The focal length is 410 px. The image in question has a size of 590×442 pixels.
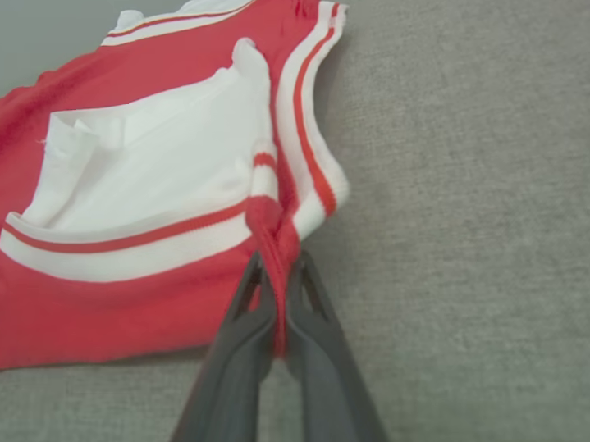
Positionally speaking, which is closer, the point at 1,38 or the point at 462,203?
the point at 462,203

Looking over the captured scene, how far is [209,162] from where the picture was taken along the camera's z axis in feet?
0.541

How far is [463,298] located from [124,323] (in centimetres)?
11.1

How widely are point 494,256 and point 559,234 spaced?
0.73 inches

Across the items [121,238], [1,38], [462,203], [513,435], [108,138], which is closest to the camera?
[513,435]

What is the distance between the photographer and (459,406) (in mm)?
98

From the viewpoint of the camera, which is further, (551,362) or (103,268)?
(103,268)

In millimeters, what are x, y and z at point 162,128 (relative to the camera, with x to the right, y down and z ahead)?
(-63, -44, 190)

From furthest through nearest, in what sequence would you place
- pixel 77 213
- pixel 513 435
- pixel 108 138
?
pixel 108 138 → pixel 77 213 → pixel 513 435

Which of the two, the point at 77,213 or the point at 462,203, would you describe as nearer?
the point at 462,203

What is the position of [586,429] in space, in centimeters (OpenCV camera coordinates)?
(6.6, 4.7, 8.8)

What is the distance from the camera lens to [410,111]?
0.159 metres

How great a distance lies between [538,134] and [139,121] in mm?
172

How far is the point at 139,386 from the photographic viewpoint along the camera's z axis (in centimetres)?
12.8

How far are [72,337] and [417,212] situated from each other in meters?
0.131

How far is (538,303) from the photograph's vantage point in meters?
0.106

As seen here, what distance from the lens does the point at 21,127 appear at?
0.813ft

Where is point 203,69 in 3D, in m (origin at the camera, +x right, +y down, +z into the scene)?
(-0.050, -0.083, 0.221)

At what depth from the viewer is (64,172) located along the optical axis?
17.8 centimetres

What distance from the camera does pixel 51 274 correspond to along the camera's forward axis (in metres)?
0.149

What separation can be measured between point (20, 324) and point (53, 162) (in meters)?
0.073

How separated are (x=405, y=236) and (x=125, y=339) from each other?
0.101 meters

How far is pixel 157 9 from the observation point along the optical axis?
637 millimetres
